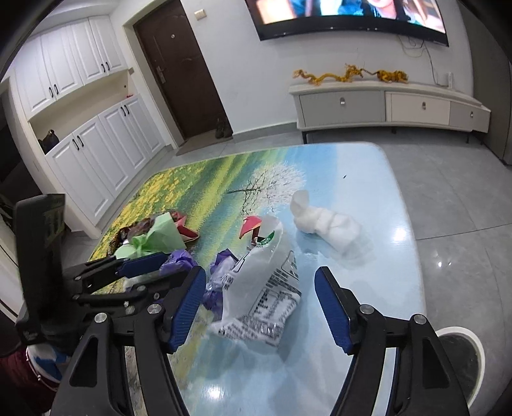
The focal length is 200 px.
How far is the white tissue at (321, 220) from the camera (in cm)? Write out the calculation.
Physical size ≈ 7.2 cm
Edge pixels: (290, 202), (354, 240)
Size in pixels = √((354 − 290)² + (240 − 202)²) = 74 px
Distance = focal length × physical size ÷ size in pixels = 200 × 7.2 ÷ 74 = 19.5 cm
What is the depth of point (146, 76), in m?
1.638
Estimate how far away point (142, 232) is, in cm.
26.7
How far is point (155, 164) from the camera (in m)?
2.153
